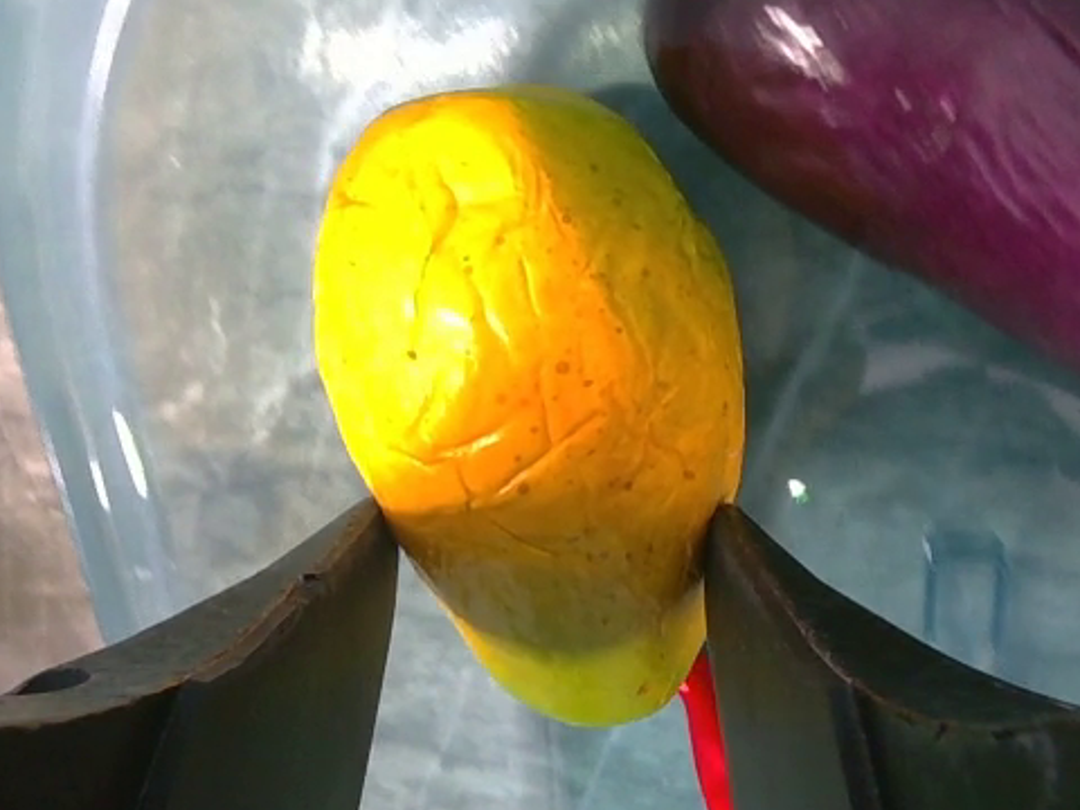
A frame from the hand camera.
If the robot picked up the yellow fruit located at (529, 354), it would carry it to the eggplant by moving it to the right in the frame.
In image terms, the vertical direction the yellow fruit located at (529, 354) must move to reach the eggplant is up.
